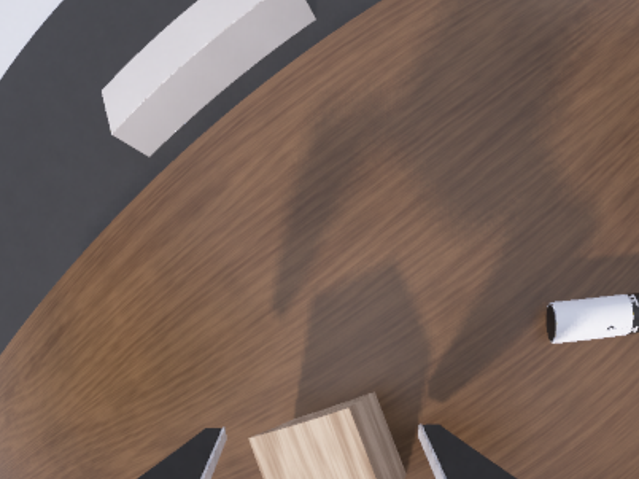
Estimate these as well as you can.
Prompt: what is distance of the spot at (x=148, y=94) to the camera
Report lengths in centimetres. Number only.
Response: 118.1

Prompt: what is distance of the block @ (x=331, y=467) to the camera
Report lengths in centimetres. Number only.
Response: 9.7

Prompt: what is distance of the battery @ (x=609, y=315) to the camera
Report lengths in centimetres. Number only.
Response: 9.7

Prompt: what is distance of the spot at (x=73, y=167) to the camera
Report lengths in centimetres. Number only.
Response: 163.9

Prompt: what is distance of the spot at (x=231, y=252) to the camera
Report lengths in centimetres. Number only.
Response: 17.1

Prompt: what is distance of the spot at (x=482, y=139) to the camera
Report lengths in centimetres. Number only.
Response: 14.2

